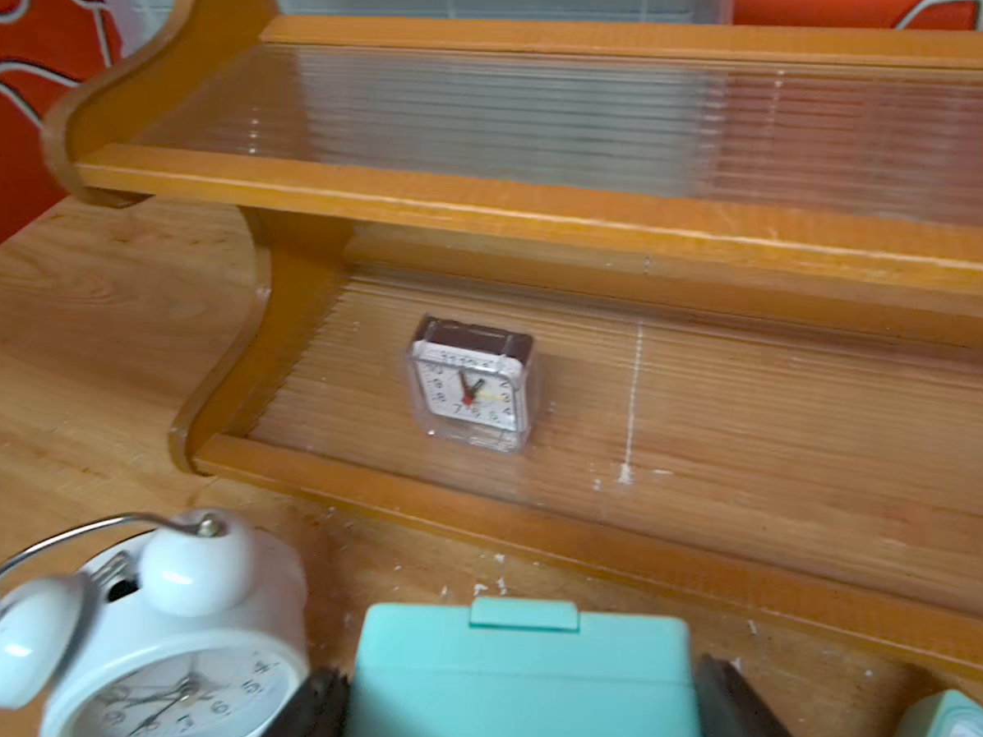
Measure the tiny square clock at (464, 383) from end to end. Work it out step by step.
Physical size ≈ 6.2 cm
Endpoints: (409, 373), (532, 396)
Apparent size = √((532 − 409)² + (396 − 373)²) = 125 px
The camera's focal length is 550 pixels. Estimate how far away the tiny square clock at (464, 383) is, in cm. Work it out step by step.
Distance from the camera = focal length × physical size ÷ apparent size = 550 × 6.2 ÷ 125 = 27.3 cm
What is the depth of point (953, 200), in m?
0.173
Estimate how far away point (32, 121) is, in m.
0.530
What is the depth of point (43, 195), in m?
0.551
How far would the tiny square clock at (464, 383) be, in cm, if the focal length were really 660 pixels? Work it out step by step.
Distance from the camera = focal length × physical size ÷ apparent size = 660 × 6.2 ÷ 125 = 32.7 cm
